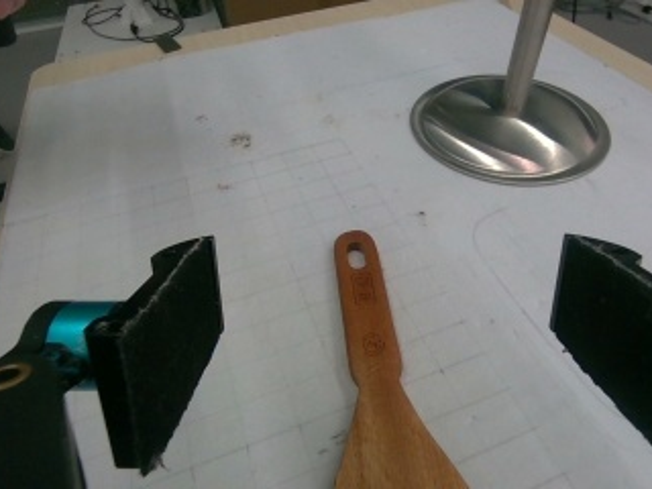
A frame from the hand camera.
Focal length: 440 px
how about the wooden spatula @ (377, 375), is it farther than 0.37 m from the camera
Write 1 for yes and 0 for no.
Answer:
0
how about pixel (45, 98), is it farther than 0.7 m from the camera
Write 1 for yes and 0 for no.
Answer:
0
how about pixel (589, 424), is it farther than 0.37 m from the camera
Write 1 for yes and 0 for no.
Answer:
0
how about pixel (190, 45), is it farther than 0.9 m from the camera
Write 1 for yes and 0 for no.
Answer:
0
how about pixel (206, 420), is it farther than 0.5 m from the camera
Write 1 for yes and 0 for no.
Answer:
0
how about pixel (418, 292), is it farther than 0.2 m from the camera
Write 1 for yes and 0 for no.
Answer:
1
